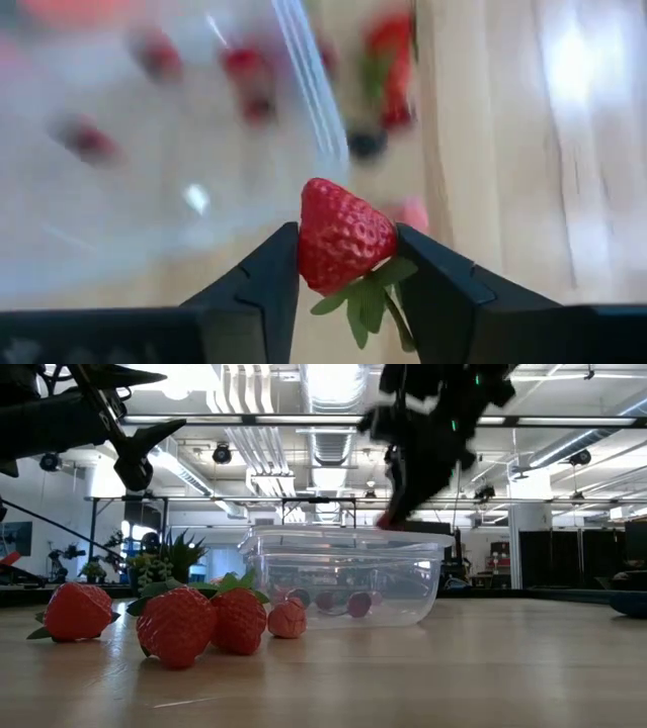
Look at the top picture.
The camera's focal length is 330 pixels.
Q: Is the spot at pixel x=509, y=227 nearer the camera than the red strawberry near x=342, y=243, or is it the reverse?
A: the red strawberry near x=342, y=243
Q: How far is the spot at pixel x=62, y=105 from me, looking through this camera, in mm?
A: approx. 203 mm
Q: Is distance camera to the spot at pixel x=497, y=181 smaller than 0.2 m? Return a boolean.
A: false
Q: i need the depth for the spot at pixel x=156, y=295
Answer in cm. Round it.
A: approx. 19 cm
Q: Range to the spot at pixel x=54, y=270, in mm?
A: approx. 184 mm
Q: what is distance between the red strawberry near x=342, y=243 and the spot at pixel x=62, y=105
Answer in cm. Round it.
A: approx. 21 cm
